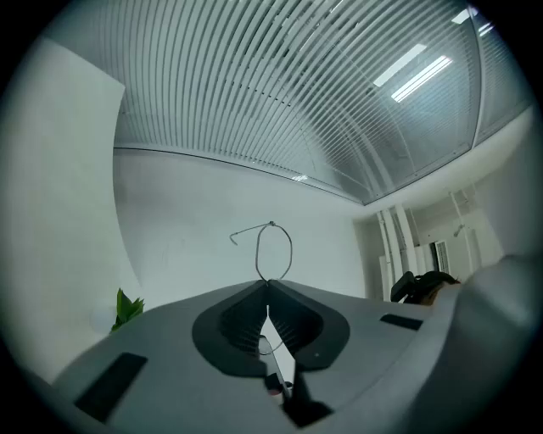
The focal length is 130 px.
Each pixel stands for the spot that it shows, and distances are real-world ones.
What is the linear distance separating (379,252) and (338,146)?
1380mm

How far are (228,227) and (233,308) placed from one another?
0.60 metres

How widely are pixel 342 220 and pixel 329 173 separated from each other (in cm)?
70.0

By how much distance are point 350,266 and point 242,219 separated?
1.04 metres

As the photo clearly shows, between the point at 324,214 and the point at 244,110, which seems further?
the point at 324,214

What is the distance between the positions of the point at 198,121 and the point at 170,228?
464 mm

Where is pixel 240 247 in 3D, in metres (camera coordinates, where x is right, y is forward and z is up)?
(-0.160, 0.628, -0.157)

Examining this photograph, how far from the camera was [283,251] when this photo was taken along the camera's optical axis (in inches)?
29.02

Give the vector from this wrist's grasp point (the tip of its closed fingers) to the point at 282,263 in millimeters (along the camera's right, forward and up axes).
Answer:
(50, 603, -219)

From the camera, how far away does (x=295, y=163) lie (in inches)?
19.52

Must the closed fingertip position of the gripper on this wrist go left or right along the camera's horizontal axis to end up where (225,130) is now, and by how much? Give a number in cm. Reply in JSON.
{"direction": "left", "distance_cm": 15.6}

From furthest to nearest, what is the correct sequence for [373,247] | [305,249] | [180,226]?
1. [373,247]
2. [305,249]
3. [180,226]

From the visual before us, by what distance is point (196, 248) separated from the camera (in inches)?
20.86

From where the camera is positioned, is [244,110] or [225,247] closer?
[244,110]

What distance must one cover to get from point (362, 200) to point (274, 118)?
802 mm

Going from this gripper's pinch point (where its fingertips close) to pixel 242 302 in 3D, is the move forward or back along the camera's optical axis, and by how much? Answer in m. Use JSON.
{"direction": "back", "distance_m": 0.041}

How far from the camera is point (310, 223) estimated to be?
89.0 centimetres

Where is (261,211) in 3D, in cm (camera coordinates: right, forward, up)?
(-6.0, 73.3, 2.8)

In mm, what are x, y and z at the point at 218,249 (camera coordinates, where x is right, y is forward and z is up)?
(-256, 575, -160)

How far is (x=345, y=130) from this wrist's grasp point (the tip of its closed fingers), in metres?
0.46

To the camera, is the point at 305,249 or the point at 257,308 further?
the point at 305,249

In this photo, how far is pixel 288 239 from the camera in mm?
770

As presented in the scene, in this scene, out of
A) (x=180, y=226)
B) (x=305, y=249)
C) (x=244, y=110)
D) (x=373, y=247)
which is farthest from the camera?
(x=373, y=247)

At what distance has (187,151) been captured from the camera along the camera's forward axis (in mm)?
400

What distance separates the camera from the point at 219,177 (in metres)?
0.54

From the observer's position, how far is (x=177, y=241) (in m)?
0.50

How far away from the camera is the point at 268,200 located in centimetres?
74.2
